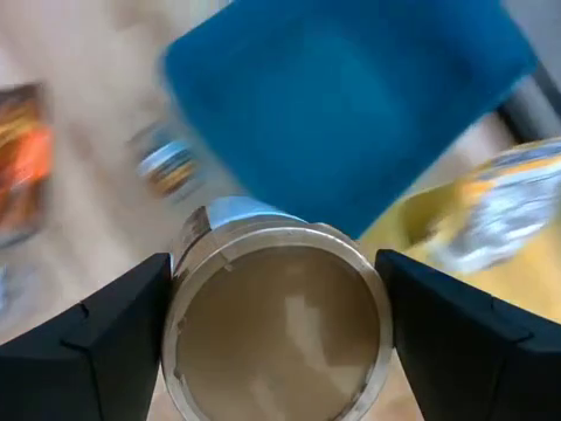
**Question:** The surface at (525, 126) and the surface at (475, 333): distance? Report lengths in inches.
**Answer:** 15.4

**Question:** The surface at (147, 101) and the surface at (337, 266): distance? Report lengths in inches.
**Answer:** 10.6

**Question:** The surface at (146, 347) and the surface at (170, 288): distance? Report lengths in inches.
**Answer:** 0.7

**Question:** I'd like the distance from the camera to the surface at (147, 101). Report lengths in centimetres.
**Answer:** 30.7

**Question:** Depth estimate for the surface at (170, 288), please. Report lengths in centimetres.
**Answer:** 9.4

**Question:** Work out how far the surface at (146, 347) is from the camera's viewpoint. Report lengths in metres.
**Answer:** 0.080

